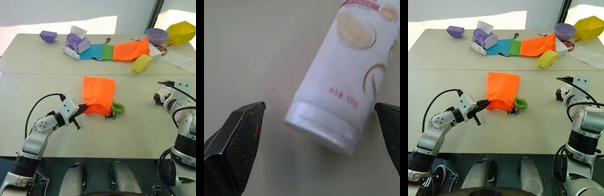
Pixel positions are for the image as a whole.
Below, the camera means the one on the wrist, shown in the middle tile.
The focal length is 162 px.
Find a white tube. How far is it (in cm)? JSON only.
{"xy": [349, 69], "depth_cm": 9.1}
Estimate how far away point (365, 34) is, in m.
0.10
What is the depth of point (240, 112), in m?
0.07
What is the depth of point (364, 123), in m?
0.09
